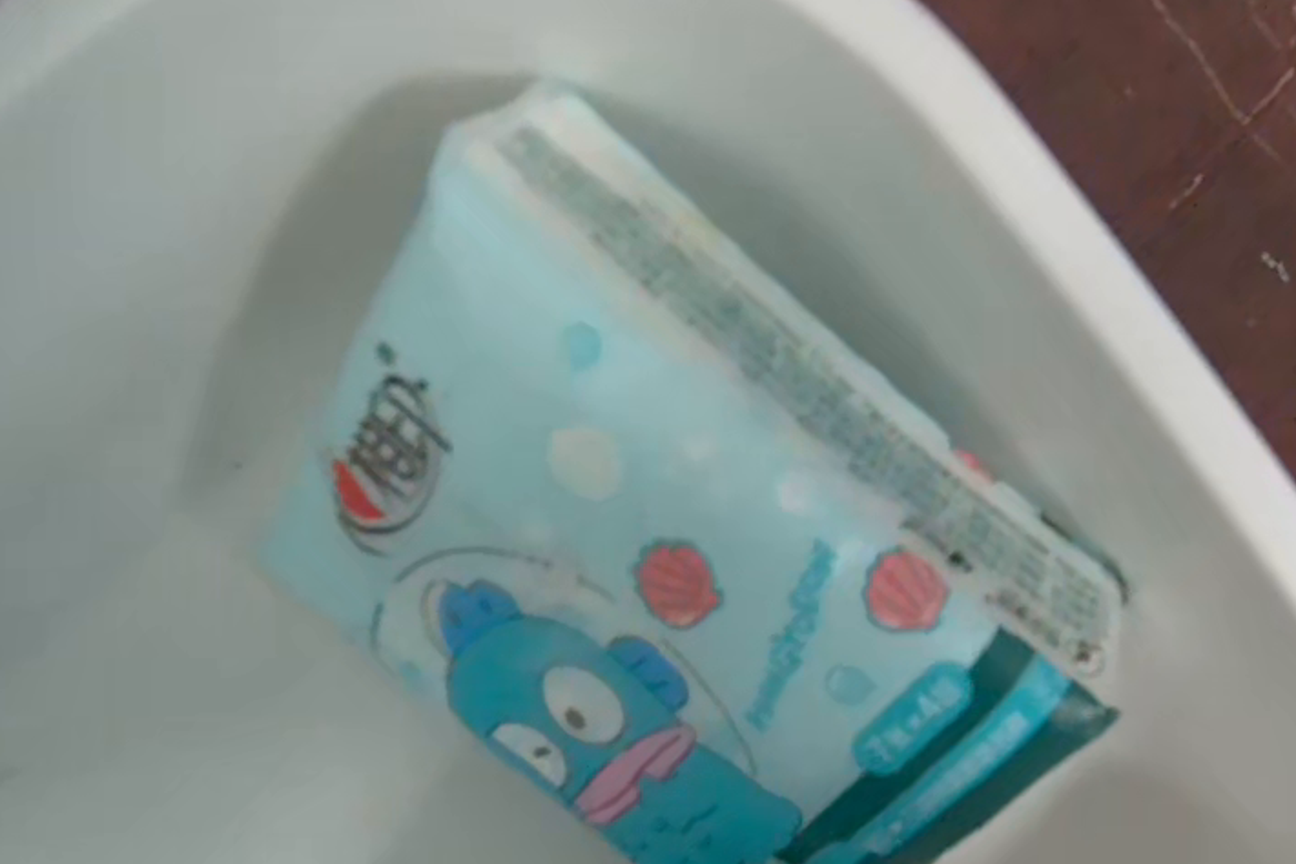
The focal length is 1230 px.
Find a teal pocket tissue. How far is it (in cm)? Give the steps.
Pixel: (627, 513)
Endpoints: (379, 294), (973, 825)
Size in the image = √((973 - 379)² + (825 - 294)²) = 797 px
Real size ≈ 6.9 cm
Distance from the camera = focal length · real size / size in the image = 1230 · 6.9 / 797 = 10.6 cm
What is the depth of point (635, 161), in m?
0.108
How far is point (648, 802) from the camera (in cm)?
12.6
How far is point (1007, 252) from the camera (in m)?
0.094
